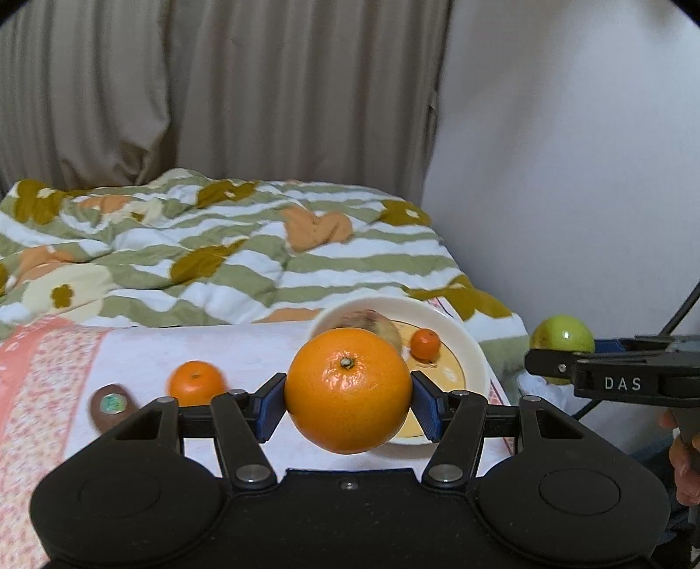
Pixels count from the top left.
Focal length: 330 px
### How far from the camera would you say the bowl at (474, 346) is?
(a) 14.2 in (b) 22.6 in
a

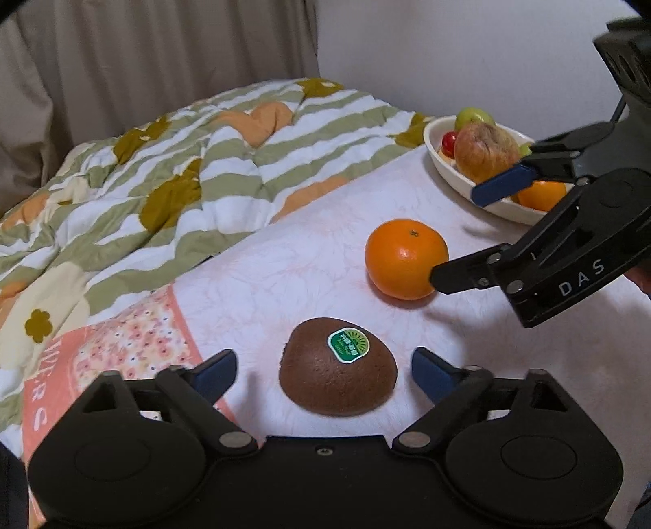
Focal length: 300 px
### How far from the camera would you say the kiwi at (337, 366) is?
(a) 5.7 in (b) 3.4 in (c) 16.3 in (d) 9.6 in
a

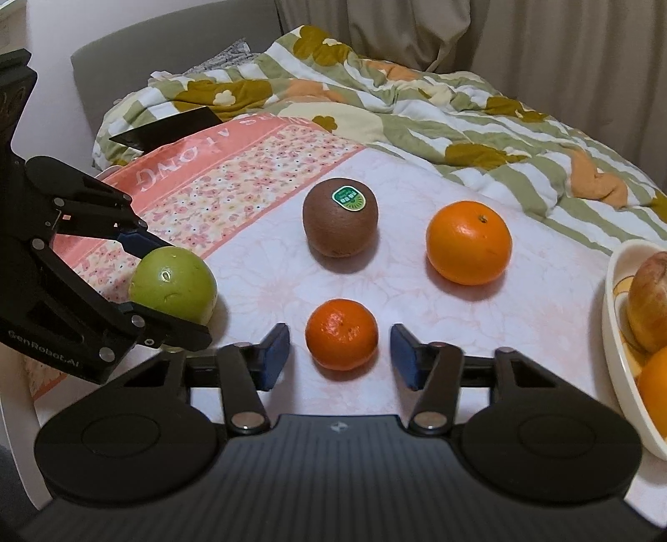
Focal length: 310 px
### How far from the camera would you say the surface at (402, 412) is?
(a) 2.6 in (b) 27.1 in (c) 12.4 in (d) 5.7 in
d

